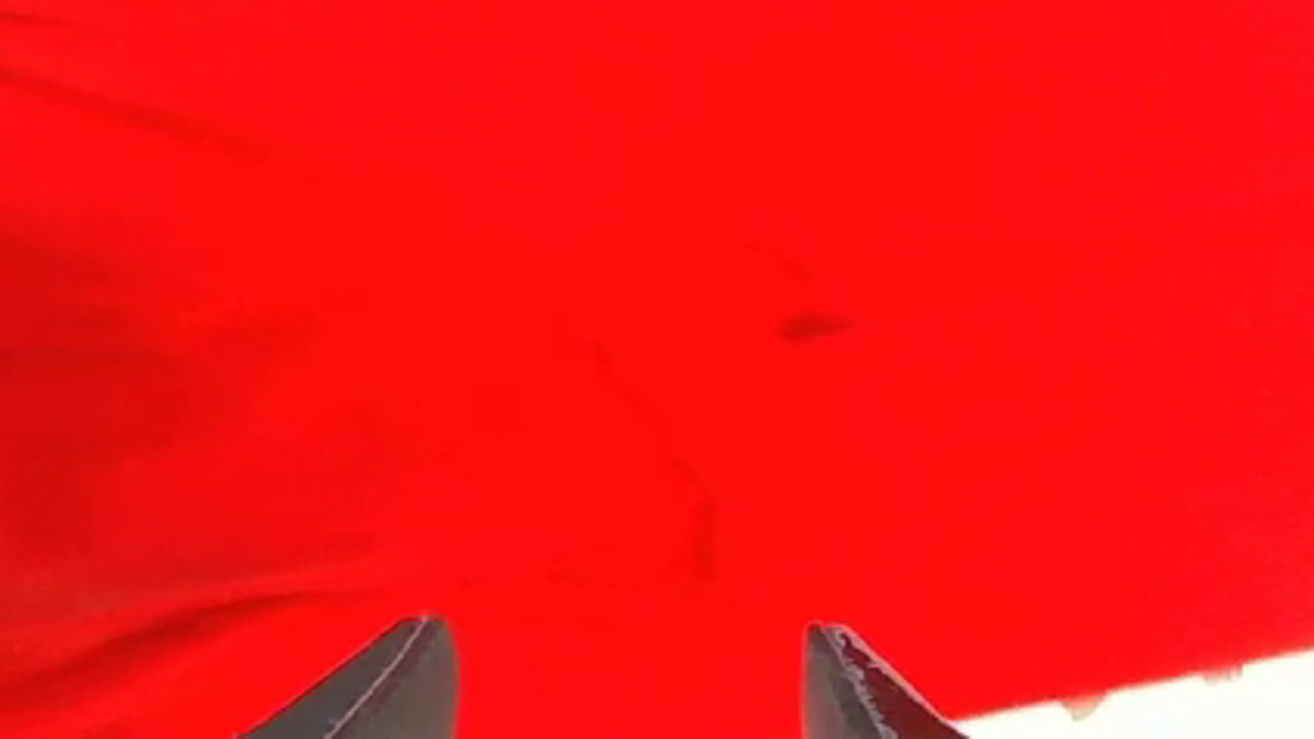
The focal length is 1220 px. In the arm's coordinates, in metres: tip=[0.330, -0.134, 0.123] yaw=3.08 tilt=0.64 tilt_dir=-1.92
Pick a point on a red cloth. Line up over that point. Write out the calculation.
Red cloth: at (641, 184)
Spot straight below the gripper: (535, 445)
Error right in the image ≈ 0.023 m
Error up in the image ≈ 0.054 m
Image right, in the arm's axes = (cos(yaw), sin(yaw)) = (cos(3.08), sin(3.08)) = (-0.998, 0.062)
Image up, in the arm's axes = (-sin(yaw), cos(yaw)) = (-0.062, -0.998)
Move = error right * image right + error up * image up = 0.023 * (-0.998, 0.062) + 0.054 * (-0.062, -0.998) = (-0.026, -0.052) m
Target = tip + move = (0.330, -0.134) + (-0.026, -0.052) = (0.304, -0.186) m
Distance to move = sqrt((-0.026)^2 + (-0.052)^2) = 0.058 m
Already lined up (within 0.02 m)? 0.058 >= 0.02, so no
